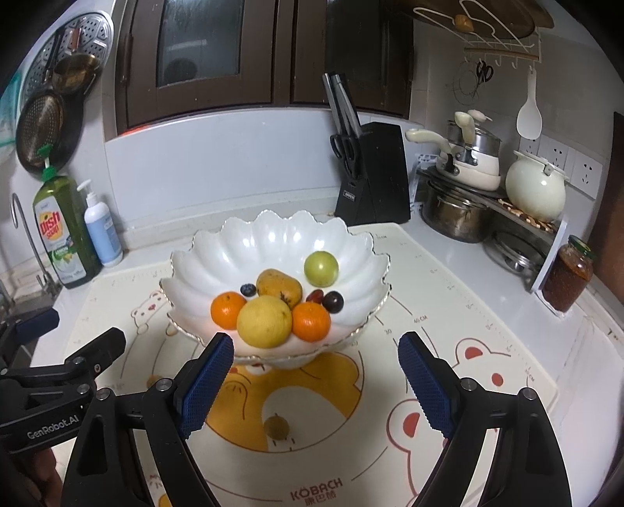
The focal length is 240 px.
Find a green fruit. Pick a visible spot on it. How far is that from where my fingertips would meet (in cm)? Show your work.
Where the fingertips would meet: pixel (317, 334), depth ≈ 12.9 cm
Green fruit: pixel (320, 267), depth ≈ 31.9 cm
Forward = object depth - fingertip depth = 31.9 - 12.9 = 19.0 cm
Right of the fingertips ≈ 0.6 cm
Down from the fingertips ≈ -3.7 cm
Distance = sqrt(forward^2 + right^2 + down^2) = sqrt(19.0^2 + 0.6^2 + (-3.7)^2) = 19.4 cm
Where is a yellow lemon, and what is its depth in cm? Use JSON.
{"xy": [264, 321], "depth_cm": 21.8}
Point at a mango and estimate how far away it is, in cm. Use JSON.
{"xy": [279, 288], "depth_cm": 28.4}
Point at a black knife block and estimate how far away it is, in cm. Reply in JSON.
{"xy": [370, 176], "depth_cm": 43.8}
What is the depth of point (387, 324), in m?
0.299
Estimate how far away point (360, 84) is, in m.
0.484
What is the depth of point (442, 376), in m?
0.076
